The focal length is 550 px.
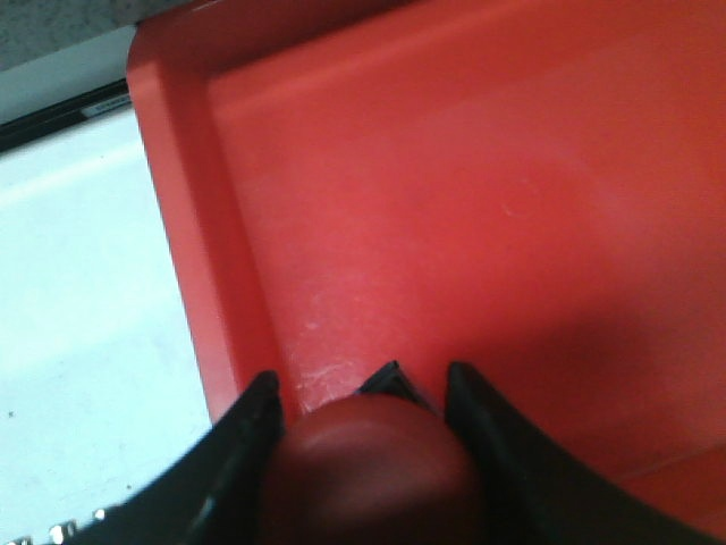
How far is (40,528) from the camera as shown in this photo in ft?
0.729

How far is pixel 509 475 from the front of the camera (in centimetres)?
7.7

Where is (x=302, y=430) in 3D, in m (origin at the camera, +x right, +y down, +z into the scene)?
(-0.011, 0.029, 0.095)

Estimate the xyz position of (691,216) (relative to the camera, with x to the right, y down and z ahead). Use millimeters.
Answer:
(129, -18, 223)

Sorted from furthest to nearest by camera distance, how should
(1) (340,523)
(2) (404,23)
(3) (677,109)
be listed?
1. (2) (404,23)
2. (3) (677,109)
3. (1) (340,523)

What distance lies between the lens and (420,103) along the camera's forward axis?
249 millimetres

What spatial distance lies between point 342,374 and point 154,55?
15.6cm

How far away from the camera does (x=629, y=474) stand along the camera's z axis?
0.200 metres

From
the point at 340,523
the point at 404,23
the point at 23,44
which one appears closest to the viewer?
the point at 340,523

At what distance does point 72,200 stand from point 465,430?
0.231m

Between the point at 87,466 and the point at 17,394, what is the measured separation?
4.6cm

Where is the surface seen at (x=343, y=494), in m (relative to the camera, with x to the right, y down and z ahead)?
(-0.004, 0.037, 0.087)

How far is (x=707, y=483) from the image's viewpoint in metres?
0.184

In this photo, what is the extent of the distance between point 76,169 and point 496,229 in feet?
0.642

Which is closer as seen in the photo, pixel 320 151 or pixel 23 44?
pixel 23 44

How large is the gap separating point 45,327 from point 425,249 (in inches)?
6.64

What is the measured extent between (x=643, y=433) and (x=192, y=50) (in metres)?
0.237

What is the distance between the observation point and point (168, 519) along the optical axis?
0.219 feet

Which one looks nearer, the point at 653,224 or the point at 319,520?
the point at 319,520

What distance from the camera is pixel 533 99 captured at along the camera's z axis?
0.243 meters

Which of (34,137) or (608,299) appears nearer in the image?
(608,299)

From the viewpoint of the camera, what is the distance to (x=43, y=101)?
25.7 cm

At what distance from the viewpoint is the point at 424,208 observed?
238mm
